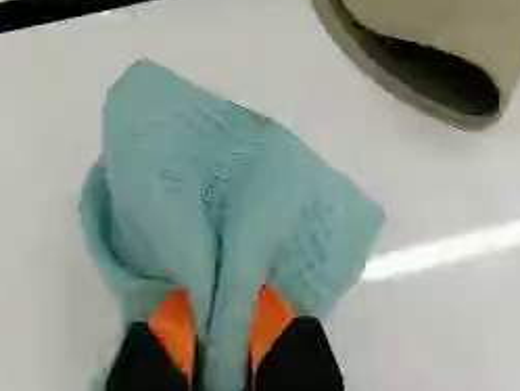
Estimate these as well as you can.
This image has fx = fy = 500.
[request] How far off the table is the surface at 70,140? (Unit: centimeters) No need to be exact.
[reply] 0 centimetres.
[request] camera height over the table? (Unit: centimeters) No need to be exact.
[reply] 22 centimetres.
